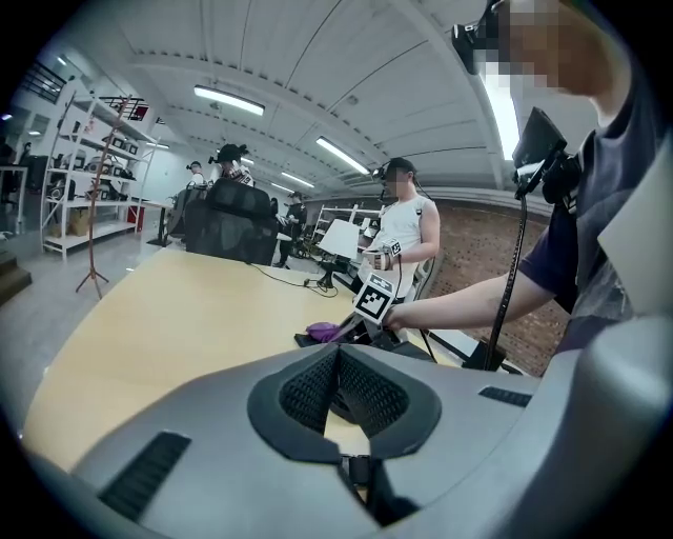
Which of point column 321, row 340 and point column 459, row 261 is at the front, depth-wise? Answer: point column 321, row 340
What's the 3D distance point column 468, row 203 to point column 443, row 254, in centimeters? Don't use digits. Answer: one hundred eight centimetres
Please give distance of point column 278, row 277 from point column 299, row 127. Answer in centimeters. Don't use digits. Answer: three hundred thirty-eight centimetres
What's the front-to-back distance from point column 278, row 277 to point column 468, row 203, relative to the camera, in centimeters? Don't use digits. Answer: one hundred fifty-five centimetres
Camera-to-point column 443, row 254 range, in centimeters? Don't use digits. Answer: two hundred fifty-four centimetres
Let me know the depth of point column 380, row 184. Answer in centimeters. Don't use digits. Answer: three hundred sixty-six centimetres
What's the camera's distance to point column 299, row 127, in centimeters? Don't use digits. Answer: two hundred fifty-three centimetres
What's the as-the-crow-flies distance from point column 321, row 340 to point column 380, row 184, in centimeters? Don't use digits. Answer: four hundred fifteen centimetres
